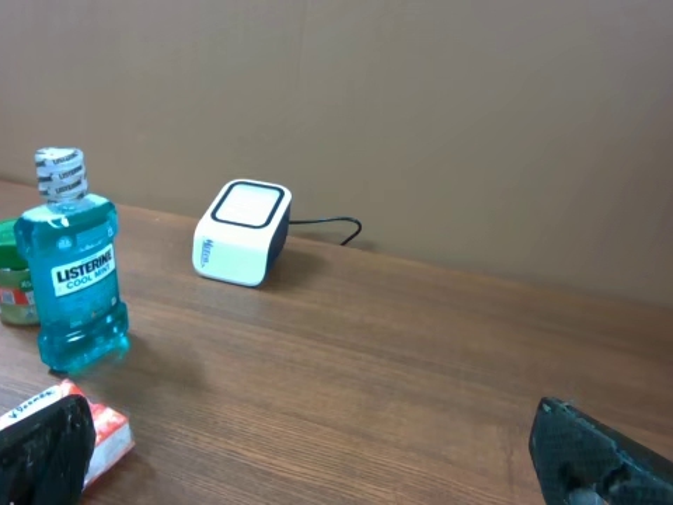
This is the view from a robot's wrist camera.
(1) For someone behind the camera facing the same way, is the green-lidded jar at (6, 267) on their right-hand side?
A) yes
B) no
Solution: B) no
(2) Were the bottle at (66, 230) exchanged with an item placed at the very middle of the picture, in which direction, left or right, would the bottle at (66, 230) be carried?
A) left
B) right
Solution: B) right
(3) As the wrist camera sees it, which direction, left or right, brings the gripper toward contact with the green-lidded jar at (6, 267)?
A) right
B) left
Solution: B) left
